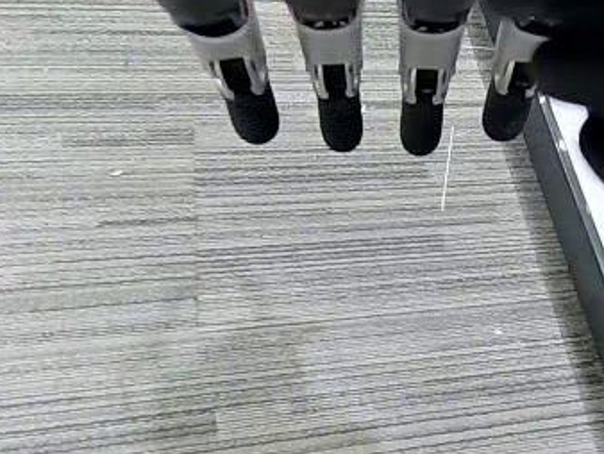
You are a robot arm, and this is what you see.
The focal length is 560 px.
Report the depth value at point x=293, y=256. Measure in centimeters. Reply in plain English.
Along the camera's viewing axis, point x=293, y=256 is 69.9cm out.
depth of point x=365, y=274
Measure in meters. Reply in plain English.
Point x=365, y=274 is at a depth of 0.683m.
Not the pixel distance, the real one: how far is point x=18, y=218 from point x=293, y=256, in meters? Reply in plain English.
The actual distance between point x=18, y=218 and point x=293, y=256 is close to 0.314m.
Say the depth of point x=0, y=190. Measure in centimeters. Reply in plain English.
In camera coordinates, point x=0, y=190 has a depth of 75.3cm.
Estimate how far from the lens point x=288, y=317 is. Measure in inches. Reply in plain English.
The distance from the camera to point x=288, y=317 is 25.7in.
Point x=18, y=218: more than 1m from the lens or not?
No.
